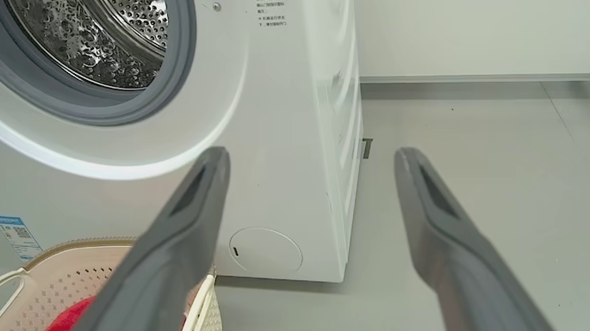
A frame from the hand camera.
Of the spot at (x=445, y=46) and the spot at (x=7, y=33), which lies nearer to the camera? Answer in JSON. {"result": "spot at (x=7, y=33)"}
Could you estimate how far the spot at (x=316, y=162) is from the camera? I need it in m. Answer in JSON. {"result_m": 0.525}
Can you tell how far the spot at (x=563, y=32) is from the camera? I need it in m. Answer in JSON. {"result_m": 0.955}
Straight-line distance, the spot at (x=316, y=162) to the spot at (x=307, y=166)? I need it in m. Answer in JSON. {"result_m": 0.014}
